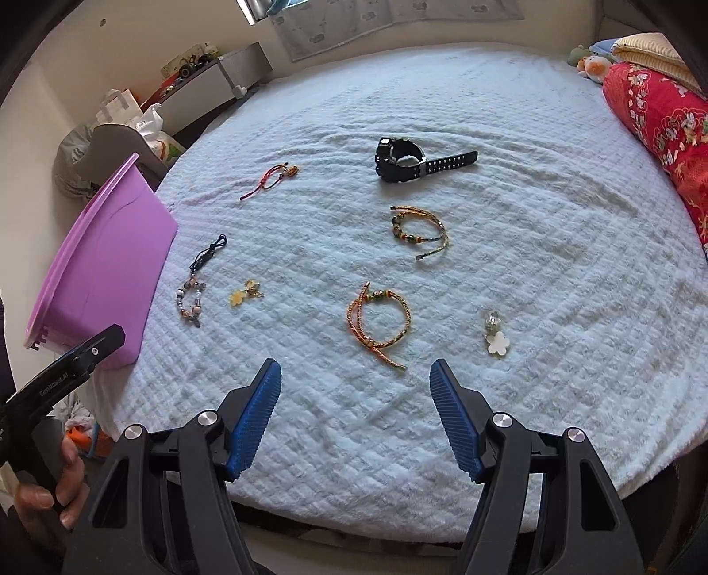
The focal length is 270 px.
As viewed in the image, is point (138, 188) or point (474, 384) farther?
point (138, 188)

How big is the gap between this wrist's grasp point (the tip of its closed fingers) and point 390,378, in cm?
8.6

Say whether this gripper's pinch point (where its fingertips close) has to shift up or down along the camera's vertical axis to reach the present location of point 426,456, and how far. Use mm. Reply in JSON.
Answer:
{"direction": "down", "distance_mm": 76}

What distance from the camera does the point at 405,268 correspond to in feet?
0.83

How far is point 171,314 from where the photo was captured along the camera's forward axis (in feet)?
1.06

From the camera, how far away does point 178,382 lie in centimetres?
26.4

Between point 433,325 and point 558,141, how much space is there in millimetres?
388

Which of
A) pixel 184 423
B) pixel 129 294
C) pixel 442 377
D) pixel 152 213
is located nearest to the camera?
pixel 442 377

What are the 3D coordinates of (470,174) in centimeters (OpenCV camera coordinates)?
(14.1, -15.7, 28.6)

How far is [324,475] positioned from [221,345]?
0.573 ft

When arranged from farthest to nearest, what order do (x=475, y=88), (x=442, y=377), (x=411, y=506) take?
(x=475, y=88) → (x=411, y=506) → (x=442, y=377)

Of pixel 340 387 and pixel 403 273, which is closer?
pixel 340 387

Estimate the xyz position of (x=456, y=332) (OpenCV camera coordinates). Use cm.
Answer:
(8.2, 2.5, 20.9)

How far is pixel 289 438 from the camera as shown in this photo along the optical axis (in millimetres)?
205

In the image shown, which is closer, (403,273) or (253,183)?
(403,273)

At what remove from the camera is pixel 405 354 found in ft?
0.70

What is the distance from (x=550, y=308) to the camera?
0.628ft

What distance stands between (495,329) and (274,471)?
222 mm

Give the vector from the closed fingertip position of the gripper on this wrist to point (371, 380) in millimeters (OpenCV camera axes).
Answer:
(12, 26, 82)

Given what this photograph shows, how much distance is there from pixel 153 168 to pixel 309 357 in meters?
1.07

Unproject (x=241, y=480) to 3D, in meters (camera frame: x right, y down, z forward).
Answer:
(-0.106, 0.167, 0.199)

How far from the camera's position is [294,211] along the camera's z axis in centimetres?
34.2

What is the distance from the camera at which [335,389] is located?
215 mm

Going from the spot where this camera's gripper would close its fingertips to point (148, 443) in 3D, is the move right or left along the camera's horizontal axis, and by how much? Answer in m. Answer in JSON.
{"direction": "left", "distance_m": 0.067}

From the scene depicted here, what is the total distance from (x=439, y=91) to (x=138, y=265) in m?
0.69

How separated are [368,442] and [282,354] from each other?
114 mm

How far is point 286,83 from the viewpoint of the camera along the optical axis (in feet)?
2.84
